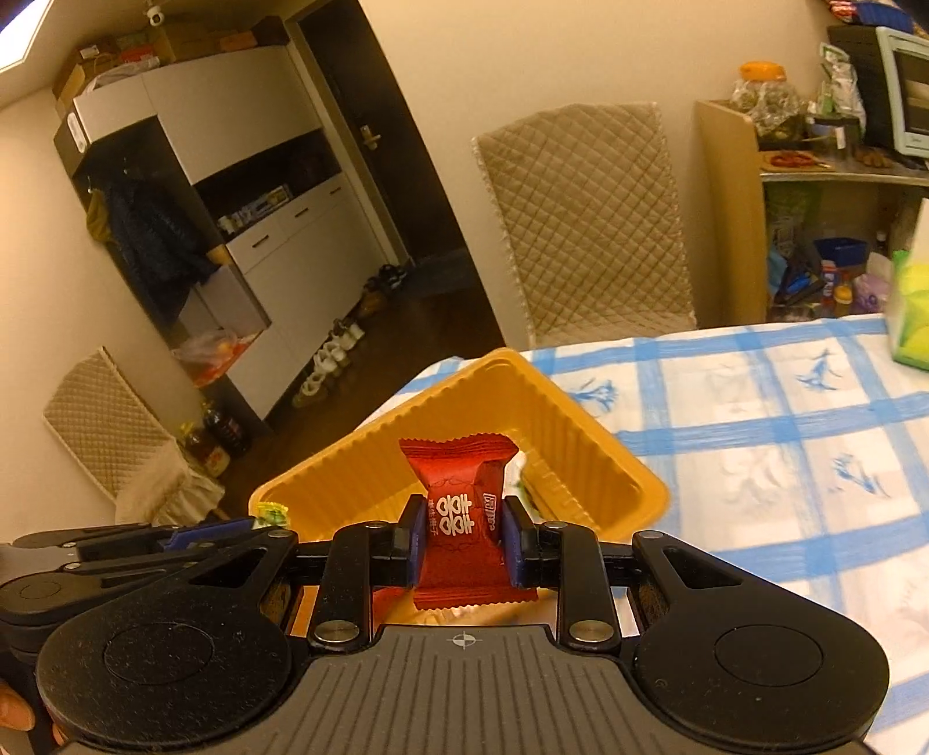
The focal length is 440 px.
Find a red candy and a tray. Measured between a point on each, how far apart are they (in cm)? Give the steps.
Red candy: pixel (459, 473), depth ≈ 13.6 cm
Tray: pixel (582, 475), depth ≈ 29.8 cm
Gap across the image ≈ 9.1 cm
Depth gap = 29.8 - 13.6 = 16.2 cm
Total distance = √(gap across the image² + depth gap²) = √(9.1² + 16.2²) = 18.6 cm
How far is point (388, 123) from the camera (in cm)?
246.2
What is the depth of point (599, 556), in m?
0.081
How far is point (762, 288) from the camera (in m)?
0.704
